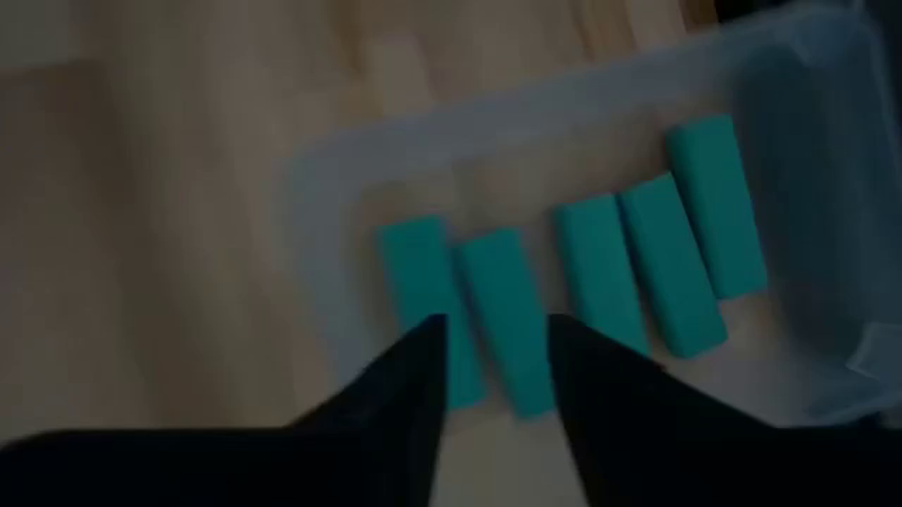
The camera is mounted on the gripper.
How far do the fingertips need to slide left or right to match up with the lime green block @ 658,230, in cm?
The lateral offset of the lime green block @ 658,230 from the gripper fingertips is 6.7 centimetres right.

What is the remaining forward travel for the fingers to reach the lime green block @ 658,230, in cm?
The gripper's remaining advance to be level with the lime green block @ 658,230 is 7.2 centimetres.

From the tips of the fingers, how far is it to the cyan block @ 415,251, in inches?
Measured from the fingertips, the cyan block @ 415,251 is 2.7 inches away.

